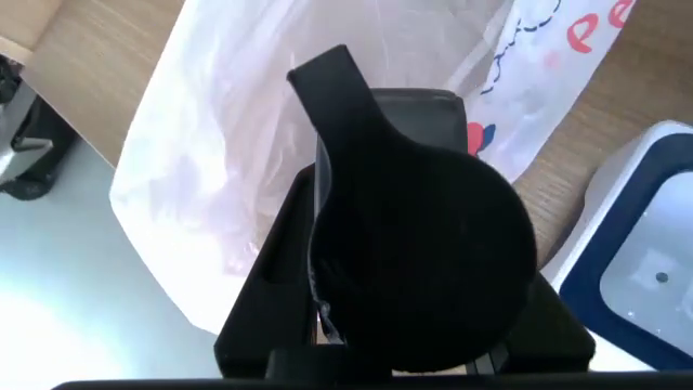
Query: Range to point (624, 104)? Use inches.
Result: It's roughly 8.3 inches from the lens.
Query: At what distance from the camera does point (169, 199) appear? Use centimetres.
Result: 19.8 centimetres from the camera.
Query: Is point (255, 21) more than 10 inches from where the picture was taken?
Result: no
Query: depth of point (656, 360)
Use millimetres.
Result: It's 136 millimetres away.
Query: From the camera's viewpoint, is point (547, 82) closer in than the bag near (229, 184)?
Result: yes
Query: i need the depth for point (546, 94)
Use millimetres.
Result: Depth: 161 millimetres.
